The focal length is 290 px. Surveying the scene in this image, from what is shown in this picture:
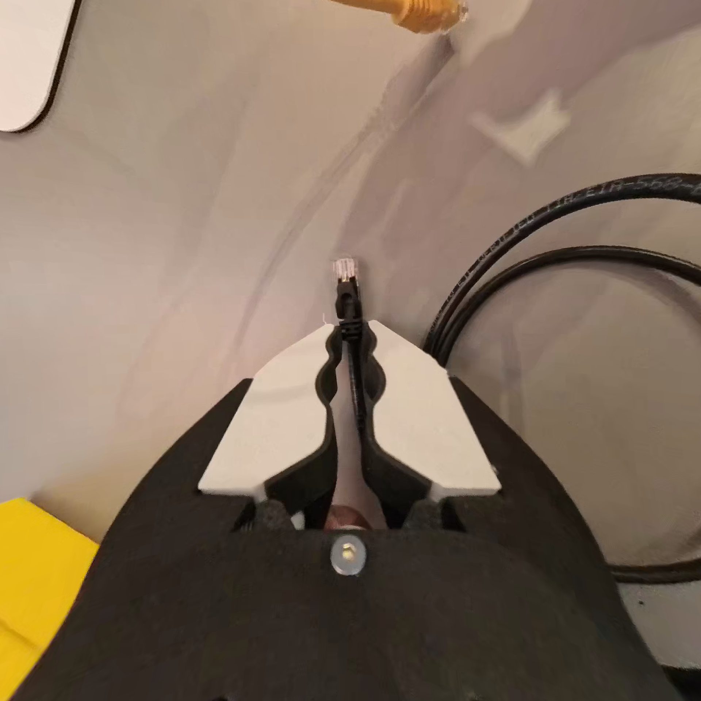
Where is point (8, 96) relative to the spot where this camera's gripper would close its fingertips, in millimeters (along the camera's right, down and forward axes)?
(-201, -138, 30)

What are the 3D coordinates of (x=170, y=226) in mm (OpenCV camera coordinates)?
(-100, -69, 163)

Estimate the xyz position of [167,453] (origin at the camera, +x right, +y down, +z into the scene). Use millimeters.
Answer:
(-43, 25, 70)

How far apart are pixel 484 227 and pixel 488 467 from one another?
113mm

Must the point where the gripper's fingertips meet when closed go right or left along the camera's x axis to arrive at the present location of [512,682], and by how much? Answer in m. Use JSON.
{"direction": "right", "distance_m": 0.020}

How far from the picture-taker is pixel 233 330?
16.0 cm

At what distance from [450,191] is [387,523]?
0.165 metres

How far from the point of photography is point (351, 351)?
141mm

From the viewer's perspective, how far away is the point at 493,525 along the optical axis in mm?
56

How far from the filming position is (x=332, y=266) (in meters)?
0.149

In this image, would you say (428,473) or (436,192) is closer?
(428,473)

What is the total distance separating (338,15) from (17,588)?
31.4 cm

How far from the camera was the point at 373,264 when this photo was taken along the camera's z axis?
146 millimetres

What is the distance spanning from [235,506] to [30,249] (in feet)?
0.752

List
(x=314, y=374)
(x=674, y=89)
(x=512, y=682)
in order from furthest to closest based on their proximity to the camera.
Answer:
(x=674, y=89) > (x=314, y=374) > (x=512, y=682)

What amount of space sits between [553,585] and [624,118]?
0.580ft

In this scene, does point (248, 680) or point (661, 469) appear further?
point (661, 469)

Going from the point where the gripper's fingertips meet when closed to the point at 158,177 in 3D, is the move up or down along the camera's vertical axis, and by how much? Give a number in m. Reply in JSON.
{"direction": "up", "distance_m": 0.085}

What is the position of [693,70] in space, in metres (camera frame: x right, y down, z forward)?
(0.139, -0.114, 0.119)

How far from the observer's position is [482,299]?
0.134 m

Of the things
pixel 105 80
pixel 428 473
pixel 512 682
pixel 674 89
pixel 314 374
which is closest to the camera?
pixel 512 682

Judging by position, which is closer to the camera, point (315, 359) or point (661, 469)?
point (315, 359)

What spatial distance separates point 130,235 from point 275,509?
0.184 m

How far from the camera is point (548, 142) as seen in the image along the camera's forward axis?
5.11 inches

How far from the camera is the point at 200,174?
0.520 feet

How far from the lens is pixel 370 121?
5.61 inches

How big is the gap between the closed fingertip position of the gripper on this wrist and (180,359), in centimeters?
10.0
